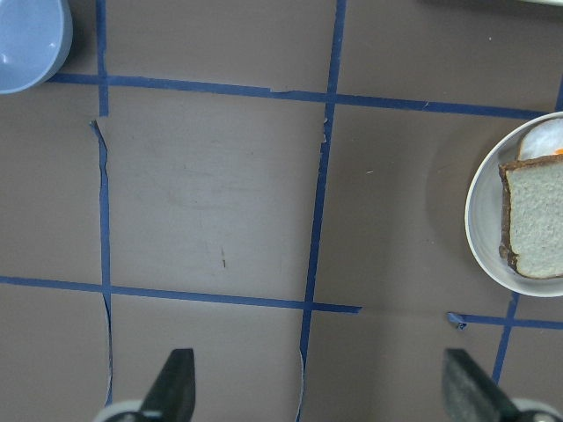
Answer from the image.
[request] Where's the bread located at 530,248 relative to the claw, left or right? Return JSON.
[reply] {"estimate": "right"}
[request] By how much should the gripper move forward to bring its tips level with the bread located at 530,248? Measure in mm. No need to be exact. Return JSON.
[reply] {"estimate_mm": 269}
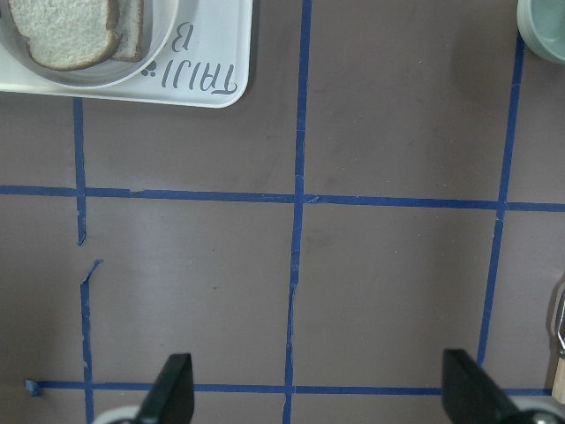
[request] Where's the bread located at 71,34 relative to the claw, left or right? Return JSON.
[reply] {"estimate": "left"}
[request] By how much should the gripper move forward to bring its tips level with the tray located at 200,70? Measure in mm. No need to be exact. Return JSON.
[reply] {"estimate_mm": 301}
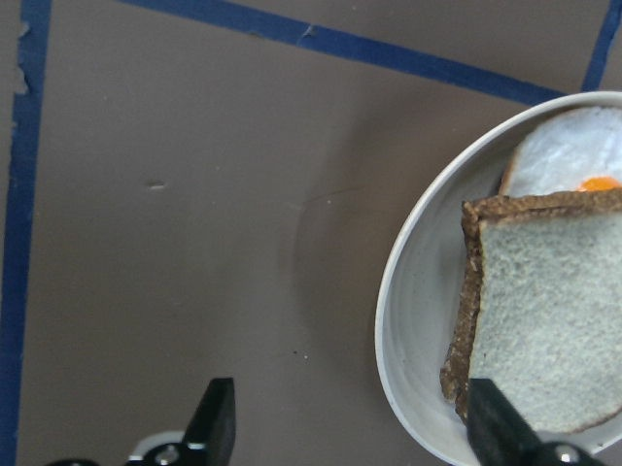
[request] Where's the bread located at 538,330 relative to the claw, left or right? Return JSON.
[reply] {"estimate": "right"}
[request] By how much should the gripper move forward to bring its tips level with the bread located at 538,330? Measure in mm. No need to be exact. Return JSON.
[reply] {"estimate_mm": 43}
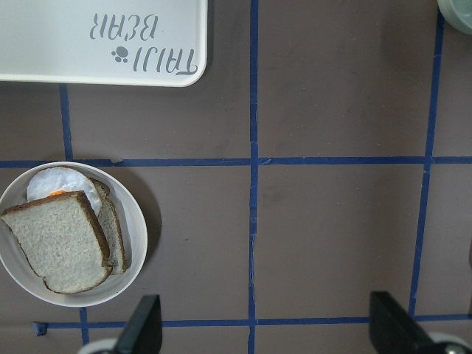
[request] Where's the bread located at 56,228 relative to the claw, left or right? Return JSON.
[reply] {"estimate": "left"}
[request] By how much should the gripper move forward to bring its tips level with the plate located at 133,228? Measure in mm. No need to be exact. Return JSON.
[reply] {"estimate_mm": 306}
